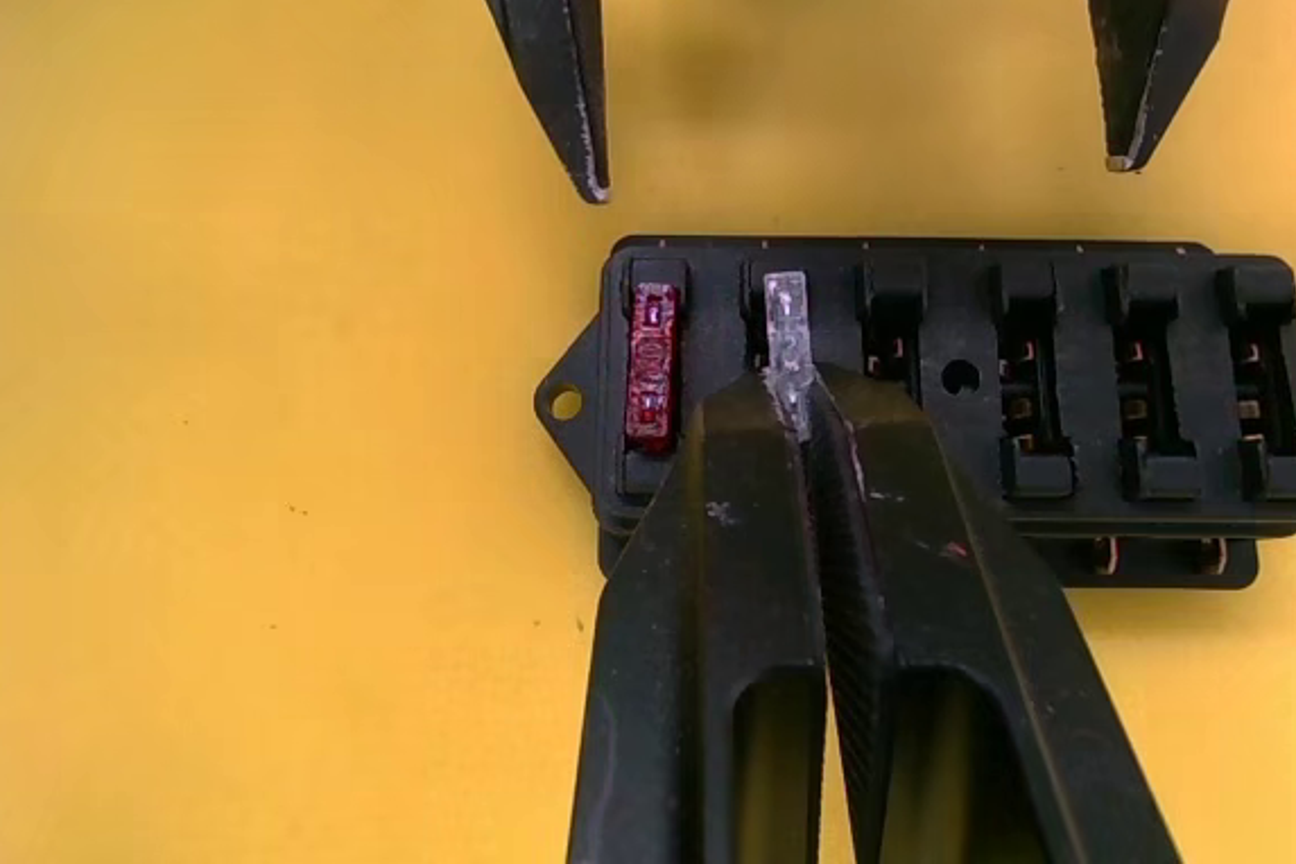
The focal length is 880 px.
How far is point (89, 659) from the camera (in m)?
0.119
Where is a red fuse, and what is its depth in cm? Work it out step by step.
Position in the image: (654, 299)
Endpoints: (649, 451), (653, 283)
Size in the image = √((653 - 649)² + (451 - 283)²) = 168 px
Actual size ≈ 2.0 cm
Distance = focal length · actual size / size in the image = 880 · 2.0 / 168 = 10.5 cm
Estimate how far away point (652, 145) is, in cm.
14.5
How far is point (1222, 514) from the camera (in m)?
0.105
